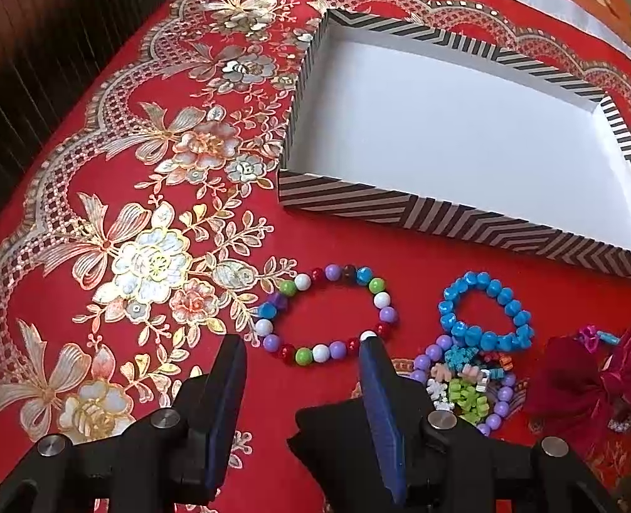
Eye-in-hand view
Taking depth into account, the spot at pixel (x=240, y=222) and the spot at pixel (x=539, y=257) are 8.4 inches apart.
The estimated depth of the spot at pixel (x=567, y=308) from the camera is 9.1 inches.
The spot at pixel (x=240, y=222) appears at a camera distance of 9.7 inches.
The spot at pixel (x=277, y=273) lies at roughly 9.1 inches from the camera.
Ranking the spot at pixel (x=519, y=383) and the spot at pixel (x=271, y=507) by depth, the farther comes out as the spot at pixel (x=519, y=383).
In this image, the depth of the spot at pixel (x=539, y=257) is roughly 9.8 inches.
